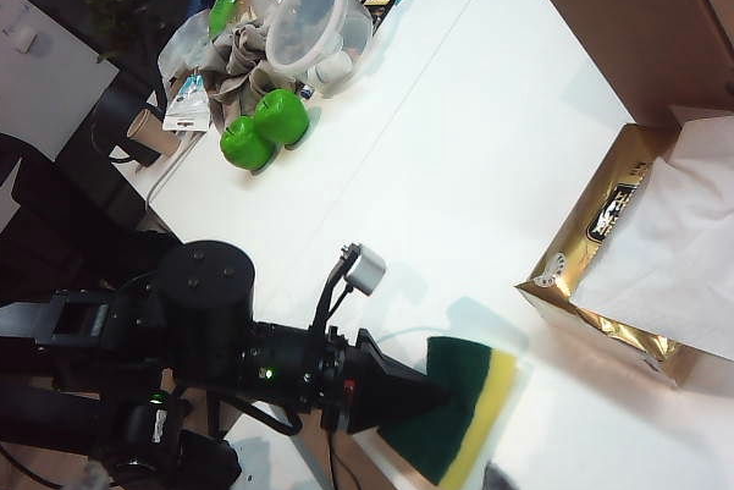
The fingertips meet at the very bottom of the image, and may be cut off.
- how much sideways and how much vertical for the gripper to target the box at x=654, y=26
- 15.7cm right, 3.4cm up.
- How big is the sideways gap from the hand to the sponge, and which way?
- 7.0cm right.
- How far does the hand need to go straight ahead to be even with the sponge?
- 20.8cm.
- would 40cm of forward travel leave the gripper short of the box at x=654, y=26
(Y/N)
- N.
